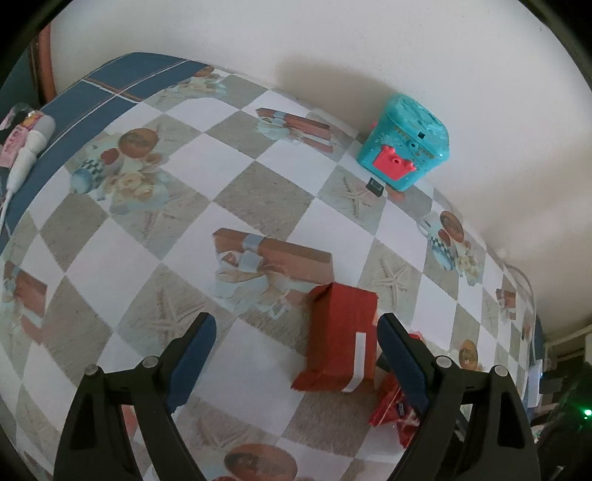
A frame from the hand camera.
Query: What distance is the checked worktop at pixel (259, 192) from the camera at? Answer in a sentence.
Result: The checked worktop at pixel (259, 192) sits about 186 mm away.
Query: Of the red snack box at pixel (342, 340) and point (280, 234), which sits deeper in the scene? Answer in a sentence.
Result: It would be point (280, 234).
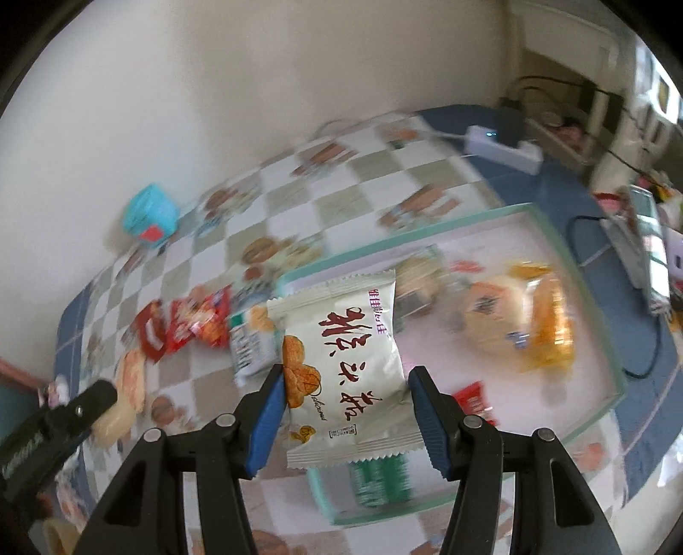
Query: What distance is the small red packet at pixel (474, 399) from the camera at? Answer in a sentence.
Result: The small red packet at pixel (474, 399) sits about 183 mm away.
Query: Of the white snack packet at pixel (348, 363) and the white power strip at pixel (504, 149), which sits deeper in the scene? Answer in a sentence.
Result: It would be the white power strip.
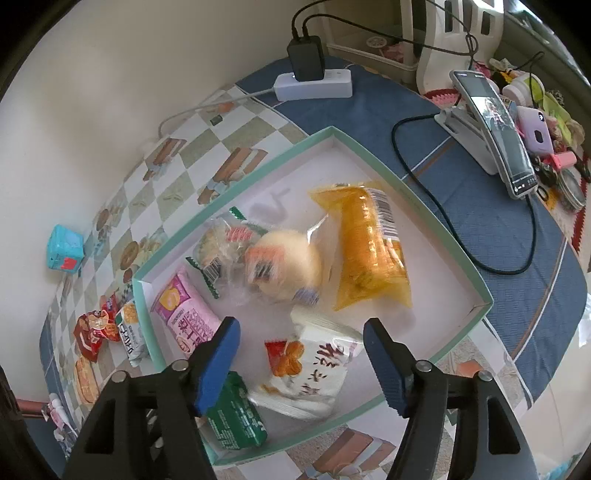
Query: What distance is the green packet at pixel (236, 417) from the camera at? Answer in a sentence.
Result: The green packet at pixel (236, 417) sits about 154 mm away.
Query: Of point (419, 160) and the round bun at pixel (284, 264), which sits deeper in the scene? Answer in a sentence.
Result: It would be point (419, 160).
